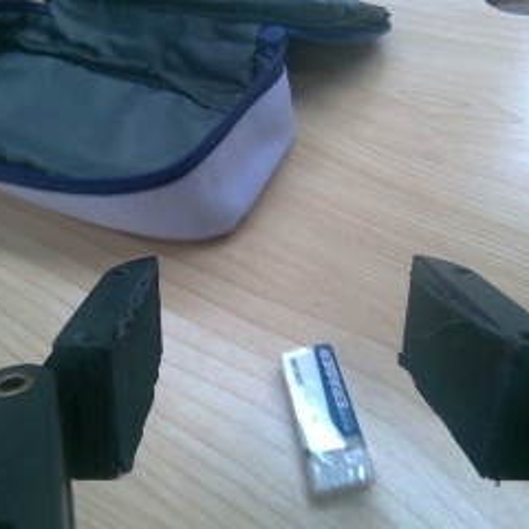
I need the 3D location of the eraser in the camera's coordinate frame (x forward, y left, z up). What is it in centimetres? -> (13.2, -2.7, -5.7)
